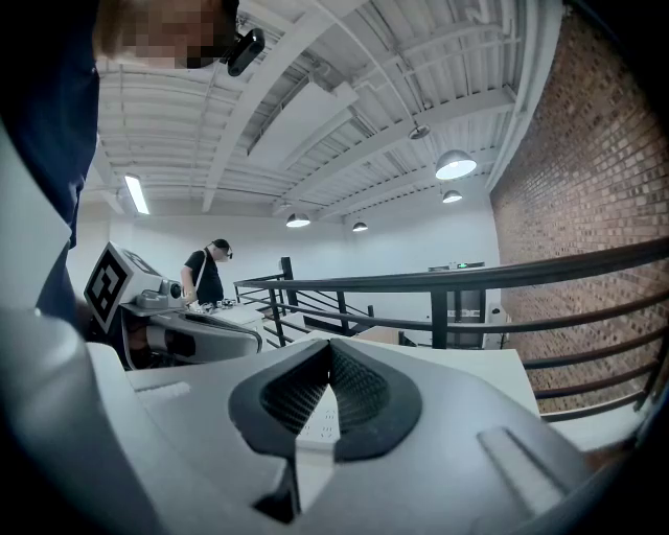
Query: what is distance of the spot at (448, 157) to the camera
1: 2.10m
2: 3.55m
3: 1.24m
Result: 3
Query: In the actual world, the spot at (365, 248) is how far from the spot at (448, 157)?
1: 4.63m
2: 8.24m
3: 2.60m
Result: 1
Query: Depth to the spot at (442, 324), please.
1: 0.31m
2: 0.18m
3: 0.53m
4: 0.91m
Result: 3
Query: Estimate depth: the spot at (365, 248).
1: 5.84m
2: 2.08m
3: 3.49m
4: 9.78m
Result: 1
